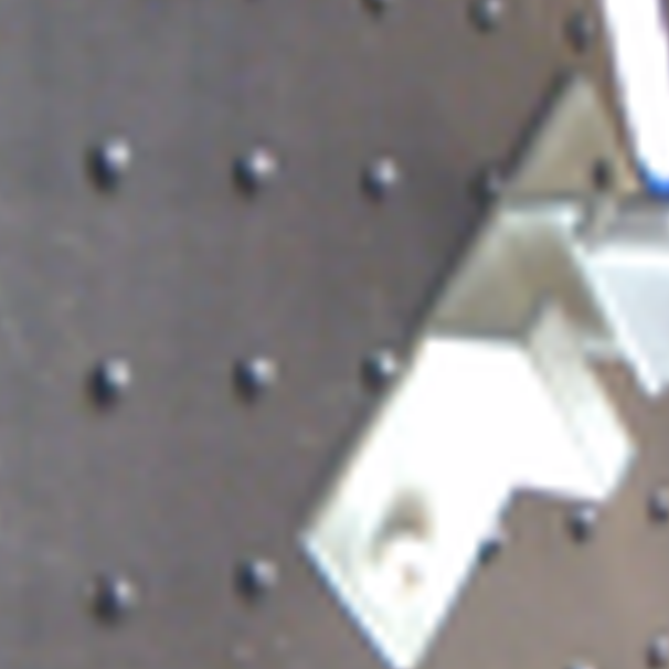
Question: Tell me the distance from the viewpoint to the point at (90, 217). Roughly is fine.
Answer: Roughly 16 centimeters.

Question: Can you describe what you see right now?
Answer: A blurry close-up shows a pale, angular bracket-like piece in front of a dark grey-brown surface dotted with rows of small holes.

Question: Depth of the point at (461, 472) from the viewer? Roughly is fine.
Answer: About 20 centimeters from the camera.

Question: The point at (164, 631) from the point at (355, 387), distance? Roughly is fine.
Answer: Estimated: 5 centimeters.

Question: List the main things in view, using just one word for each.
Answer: Bracket, pegboard

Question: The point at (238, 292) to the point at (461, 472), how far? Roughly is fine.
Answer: That's roughly 5 centimeters.

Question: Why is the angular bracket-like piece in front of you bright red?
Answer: It isn't red; the bracket-like piece is white or pale silver.

